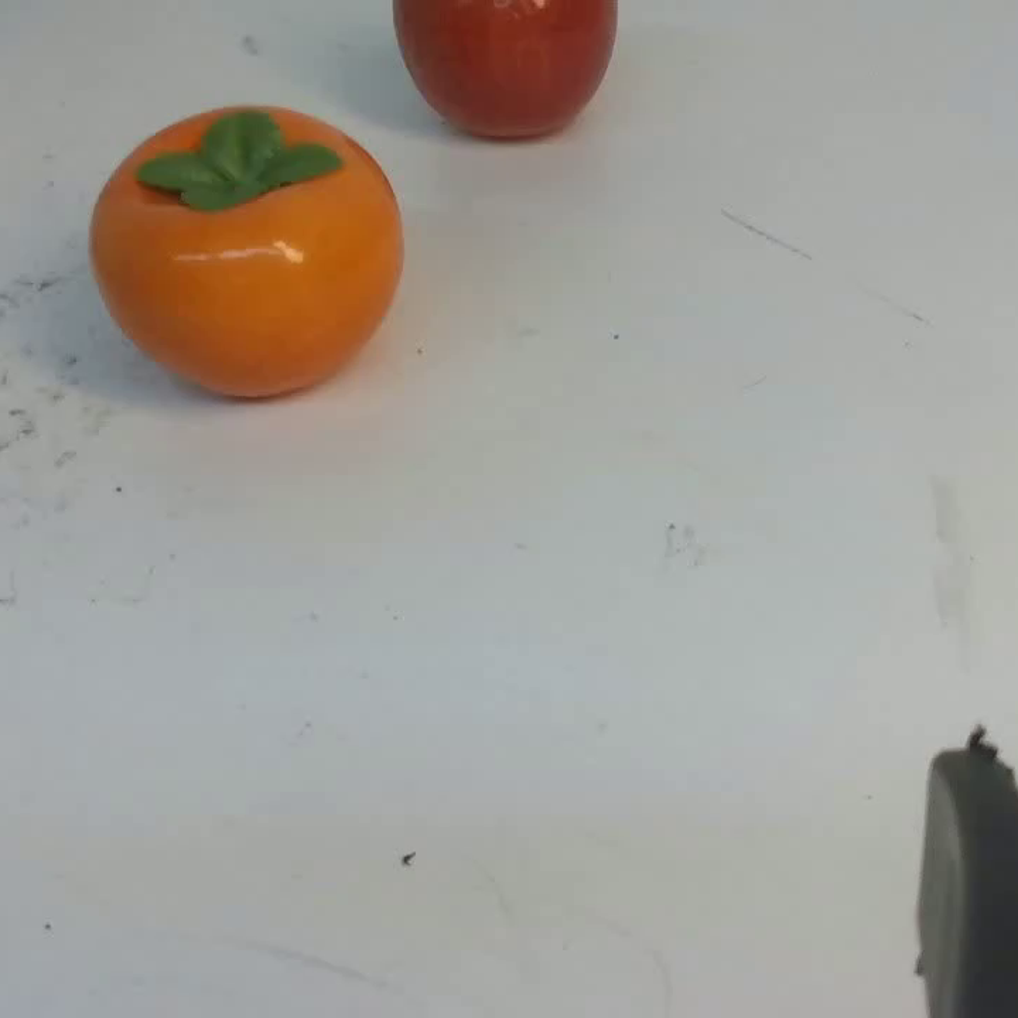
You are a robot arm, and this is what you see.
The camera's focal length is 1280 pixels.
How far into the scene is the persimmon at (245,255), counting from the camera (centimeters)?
About 32.7 centimeters.
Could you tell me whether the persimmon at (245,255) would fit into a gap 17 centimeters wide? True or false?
True.
